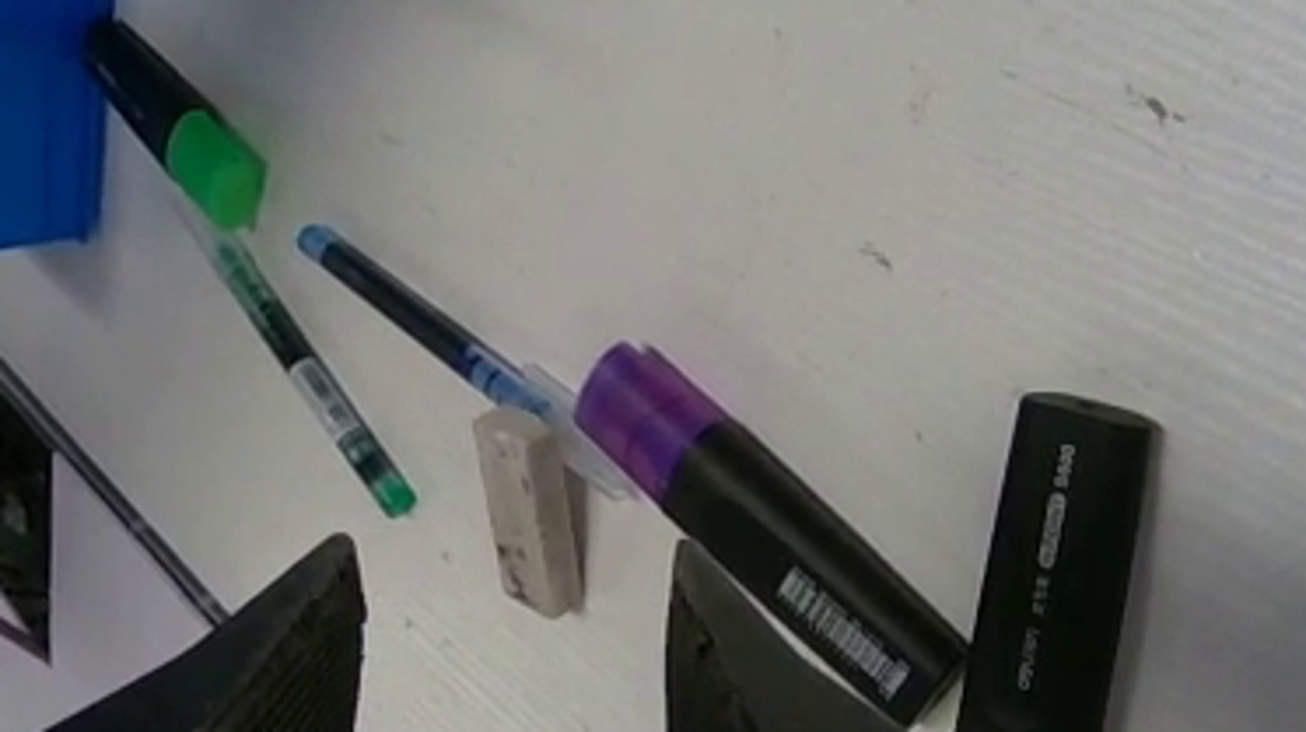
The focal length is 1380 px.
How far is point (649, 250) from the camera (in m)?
0.319
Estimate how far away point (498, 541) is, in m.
0.359
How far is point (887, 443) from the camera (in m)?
0.282
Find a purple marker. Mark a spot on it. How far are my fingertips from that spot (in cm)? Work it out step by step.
Where the fingertips would meet: at (513, 566), depth ~ 14.9 cm
Purple marker: at (730, 495), depth ~ 29.7 cm
Forward = object depth - fingertip depth = 29.7 - 14.9 = 14.8 cm
Right of the fingertips ~ 4.0 cm
Down from the fingertips ~ 0.1 cm
Distance = sqrt(forward**2 + right**2 + down**2) = sqrt(14.8**2 + 4.0**2 + 0.1**2) = 15.3 cm
